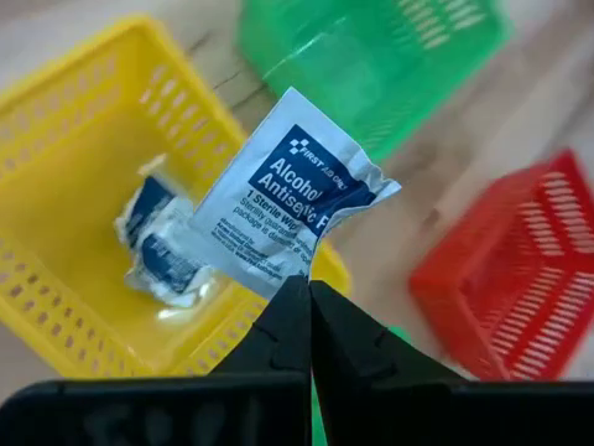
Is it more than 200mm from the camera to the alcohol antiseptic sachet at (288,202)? No.
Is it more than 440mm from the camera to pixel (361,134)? No.
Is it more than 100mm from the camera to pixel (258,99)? Yes.
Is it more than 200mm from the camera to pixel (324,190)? No.
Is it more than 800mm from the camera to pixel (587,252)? No.
